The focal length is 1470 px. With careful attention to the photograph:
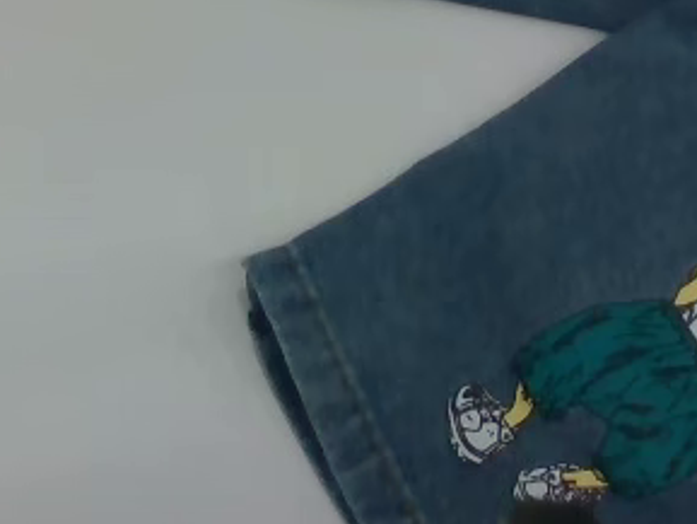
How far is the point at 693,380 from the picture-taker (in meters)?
0.466

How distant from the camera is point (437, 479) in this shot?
455 mm

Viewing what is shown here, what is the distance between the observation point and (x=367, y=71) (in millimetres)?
543

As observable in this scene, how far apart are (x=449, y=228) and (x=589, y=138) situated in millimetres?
59

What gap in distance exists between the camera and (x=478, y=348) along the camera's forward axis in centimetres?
47.6

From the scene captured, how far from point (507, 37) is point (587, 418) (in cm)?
16.2

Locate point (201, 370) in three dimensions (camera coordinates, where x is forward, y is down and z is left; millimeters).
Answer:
(476, 35, 48)

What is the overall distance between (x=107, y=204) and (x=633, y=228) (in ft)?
0.583

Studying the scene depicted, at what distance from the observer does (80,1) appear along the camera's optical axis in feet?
1.819

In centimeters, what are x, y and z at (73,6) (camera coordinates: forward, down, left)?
(55.3, -9.6, 10.3)

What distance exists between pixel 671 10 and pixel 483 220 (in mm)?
110

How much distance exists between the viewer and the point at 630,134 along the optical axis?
0.512 m

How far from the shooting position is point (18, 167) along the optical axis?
20.23 inches

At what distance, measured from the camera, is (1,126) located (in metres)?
0.523

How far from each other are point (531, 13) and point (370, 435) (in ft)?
0.612

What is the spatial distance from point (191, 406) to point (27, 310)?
66mm

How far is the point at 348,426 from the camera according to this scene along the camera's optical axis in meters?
0.459

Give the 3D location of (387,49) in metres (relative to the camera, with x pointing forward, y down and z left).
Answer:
(0.549, -0.079, -0.014)
